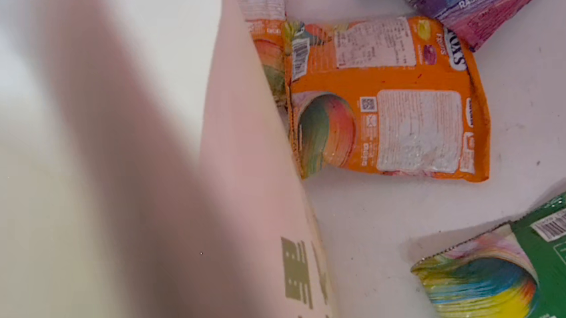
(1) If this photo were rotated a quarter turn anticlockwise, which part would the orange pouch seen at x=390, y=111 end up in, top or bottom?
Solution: Top.
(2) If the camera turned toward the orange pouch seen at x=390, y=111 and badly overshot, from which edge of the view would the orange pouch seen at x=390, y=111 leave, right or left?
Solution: Left.
